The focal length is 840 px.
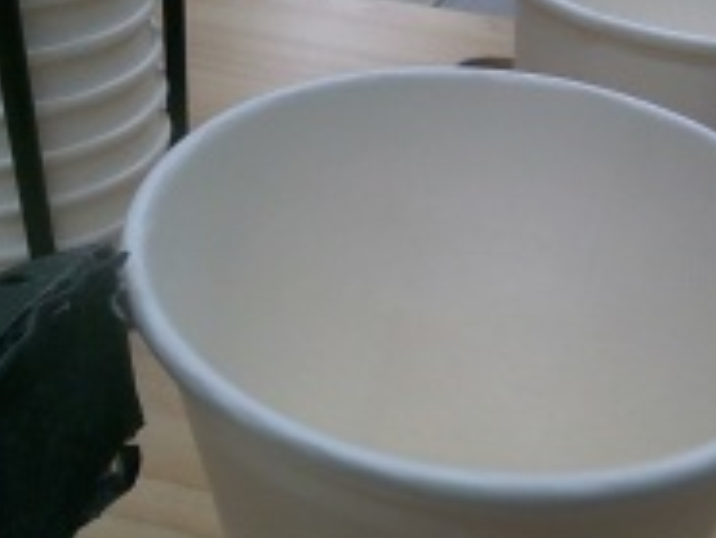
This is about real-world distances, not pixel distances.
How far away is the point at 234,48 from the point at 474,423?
311 mm

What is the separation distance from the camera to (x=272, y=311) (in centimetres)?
14.5

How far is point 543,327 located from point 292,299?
47 mm

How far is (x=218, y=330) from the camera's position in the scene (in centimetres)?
13.2

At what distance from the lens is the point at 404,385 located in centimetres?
16.5

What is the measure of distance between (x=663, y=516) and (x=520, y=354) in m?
0.08

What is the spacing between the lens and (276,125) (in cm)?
13.4

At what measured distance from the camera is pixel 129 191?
0.24 meters

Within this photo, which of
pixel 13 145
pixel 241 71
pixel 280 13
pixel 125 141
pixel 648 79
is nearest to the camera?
pixel 648 79

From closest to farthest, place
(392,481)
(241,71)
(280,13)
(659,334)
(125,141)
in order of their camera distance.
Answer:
1. (392,481)
2. (659,334)
3. (125,141)
4. (241,71)
5. (280,13)

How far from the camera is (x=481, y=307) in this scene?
159 mm

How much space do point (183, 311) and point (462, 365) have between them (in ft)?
0.21

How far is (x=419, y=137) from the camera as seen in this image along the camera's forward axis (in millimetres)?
146

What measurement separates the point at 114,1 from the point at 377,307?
11.4 cm

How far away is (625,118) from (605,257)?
25 millimetres

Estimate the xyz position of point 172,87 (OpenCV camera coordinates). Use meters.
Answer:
(-0.056, -0.056, 0.265)

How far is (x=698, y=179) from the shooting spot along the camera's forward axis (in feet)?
0.42

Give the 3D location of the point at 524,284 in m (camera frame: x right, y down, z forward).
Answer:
(0.031, 0.003, 0.154)

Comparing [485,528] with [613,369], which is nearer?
[485,528]

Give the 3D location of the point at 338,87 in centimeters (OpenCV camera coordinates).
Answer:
(-0.3, -3.0, 13.7)

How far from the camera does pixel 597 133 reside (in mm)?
138

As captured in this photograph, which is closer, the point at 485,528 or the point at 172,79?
the point at 485,528

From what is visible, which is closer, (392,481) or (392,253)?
(392,481)
